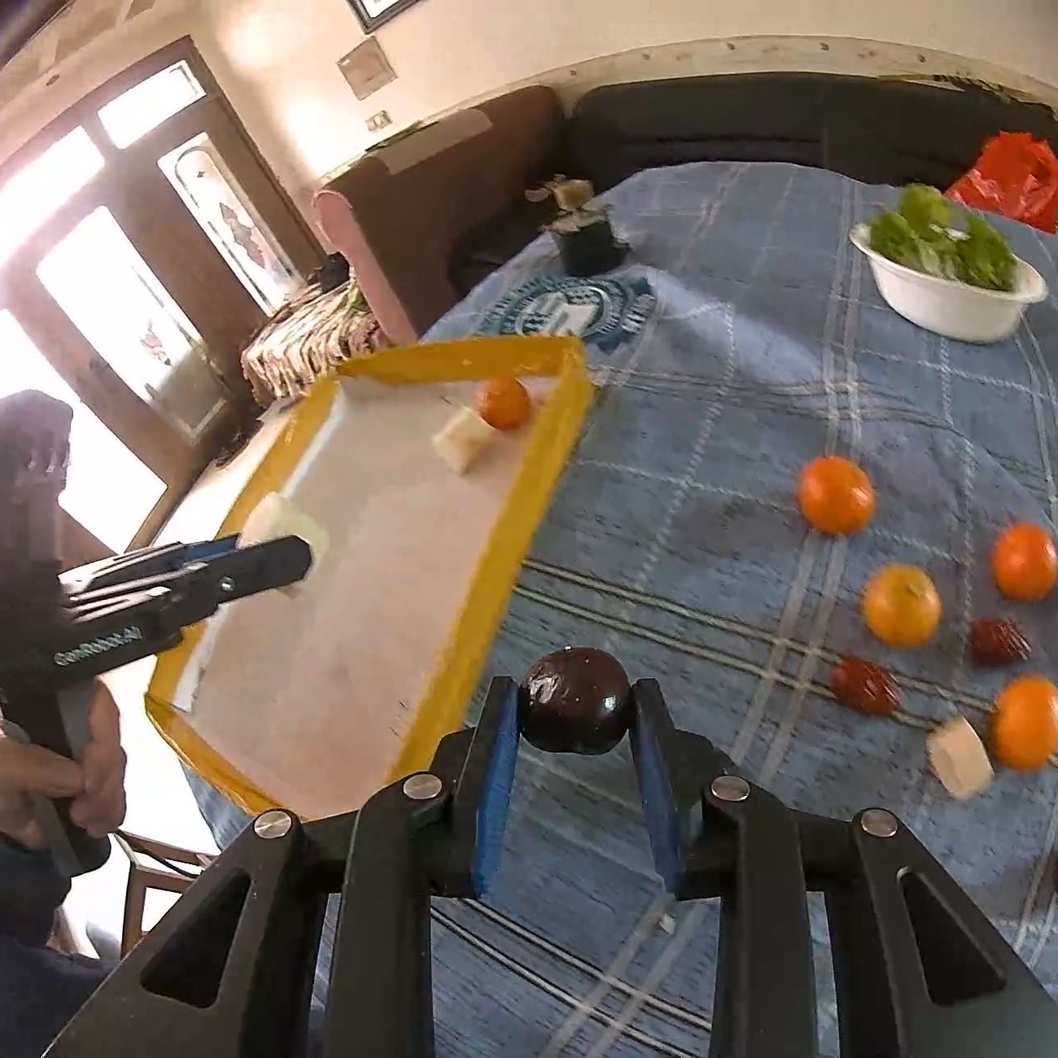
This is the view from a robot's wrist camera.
Find which of the dark purple round fruit at [578, 688] and the yellow tray lies farther from the camera. The yellow tray
Width of the dark purple round fruit at [578, 688] greater than 5.4 centimetres? No
How distant is the yellow tray at [474, 358] from the dark purple round fruit at [578, 688]? 29.8 centimetres
